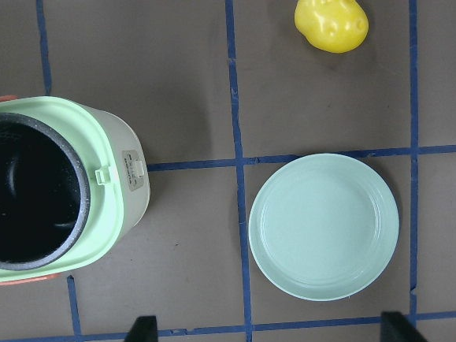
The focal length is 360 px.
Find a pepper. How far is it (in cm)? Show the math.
Location: (331, 22)
Opposite edges: (296, 26), (368, 26)
Apparent span = 368 - 296 = 72 px
Real span ≈ 8.7 cm
Distance from the camera = focal length × real span / apparent span = 360 × 8.7 / 72 = 43.5 cm
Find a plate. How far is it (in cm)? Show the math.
Location: (324, 224)
Opposite edges: (248, 227), (399, 227)
Apparent span = 399 - 248 = 151 px
Real span ≈ 20.5 cm
Distance from the camera = focal length × real span / apparent span = 360 × 20.5 / 151 = 48.9 cm
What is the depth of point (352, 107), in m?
0.490
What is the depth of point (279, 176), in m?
0.484
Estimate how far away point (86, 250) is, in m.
0.330
